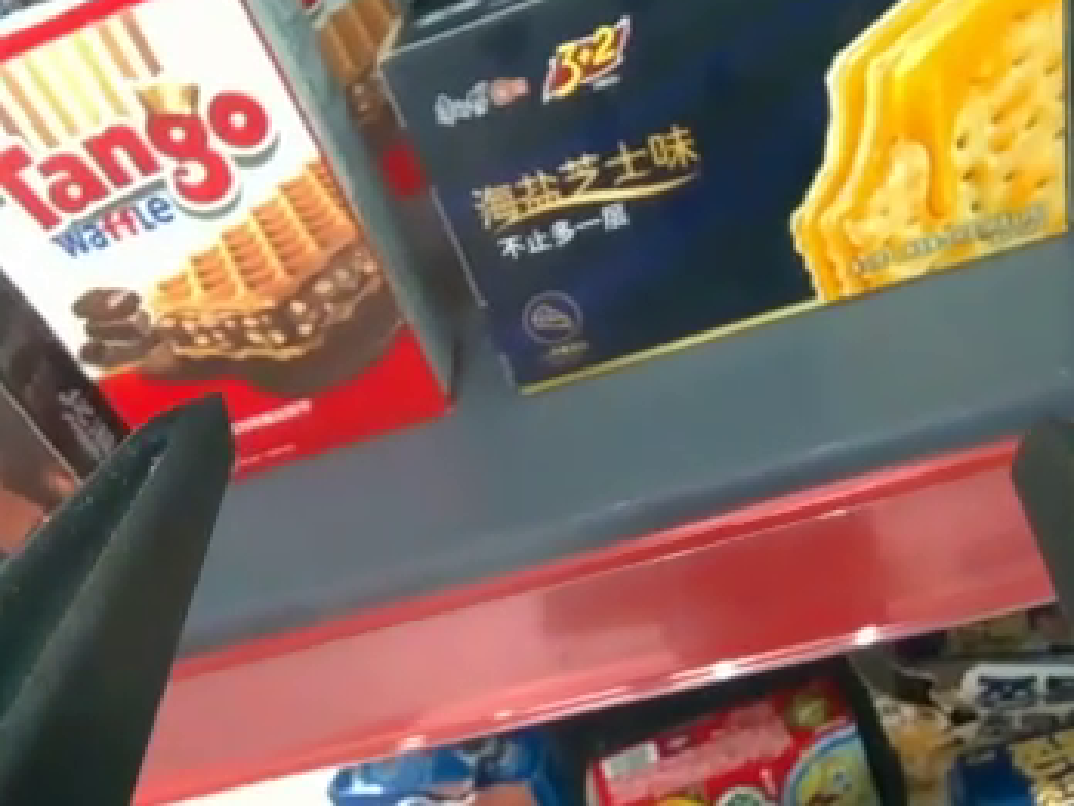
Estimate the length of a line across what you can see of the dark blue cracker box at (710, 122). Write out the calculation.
Physical size ≈ 15.6 cm
Opposite edges: (439, 200), (1062, 22)
Size in pixels = √((1062 − 439)² + (200 − 22)²) = 648 px
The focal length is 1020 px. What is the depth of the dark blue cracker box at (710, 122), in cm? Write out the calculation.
Depth = focal length × physical size / size in pixels = 1020 × 15.6 / 648 = 24.6 cm
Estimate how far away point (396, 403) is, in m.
0.306
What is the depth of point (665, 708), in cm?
60.7
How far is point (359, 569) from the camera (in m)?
0.272
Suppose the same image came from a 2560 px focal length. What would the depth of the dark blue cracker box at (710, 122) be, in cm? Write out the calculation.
Depth = focal length × physical size / size in pixels = 2560 × 15.6 / 648 = 61.6 cm
